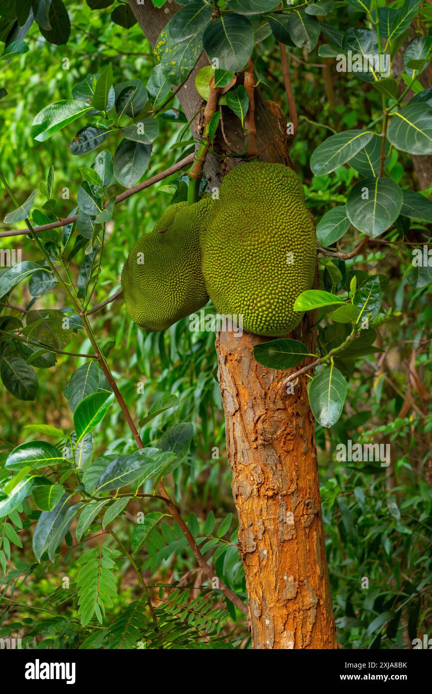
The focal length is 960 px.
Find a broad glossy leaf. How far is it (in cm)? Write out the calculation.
Location: (328, 395)
Edges: (324, 426), (331, 364)
Apparent size = sqrt((331 - 324)^2 + (426 - 364)^2) = 62 px
Actual size ≈ 12.3 cm
Depth = focal length * actual size / apparent size = 960 * 12.3 / 62 = 190.5 cm
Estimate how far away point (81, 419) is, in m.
1.81
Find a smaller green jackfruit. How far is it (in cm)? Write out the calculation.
Location: (167, 269)
Edges: (146, 330), (204, 197)
Apparent size = sqrt((204 - 146)^2 + (330 - 197)^2) = 145 px
Actual size ≈ 33.2 cm
Depth = focal length * actual size / apparent size = 960 * 33.2 / 145 = 219.8 cm
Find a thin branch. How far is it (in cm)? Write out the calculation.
Location: (288, 89)
Edges: (279, 42), (293, 139)
Apparent size = sqrt((293 - 279)^2 + (139 - 42)^2) = 98 px
Actual size ≈ 23.1 cm
Depth = focal length * actual size / apparent size = 960 * 23.1 / 98 = 226.3 cm
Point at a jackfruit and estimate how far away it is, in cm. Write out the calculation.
Location: (259, 247)
Edges: (259, 162), (259, 334)
Apparent size = 334 - 162 = 172 px
Actual size ≈ 35.3 cm
Depth = focal length * actual size / apparent size = 960 * 35.3 / 172 = 197.0 cm
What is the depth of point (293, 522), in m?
2.01
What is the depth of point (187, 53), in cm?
182.0
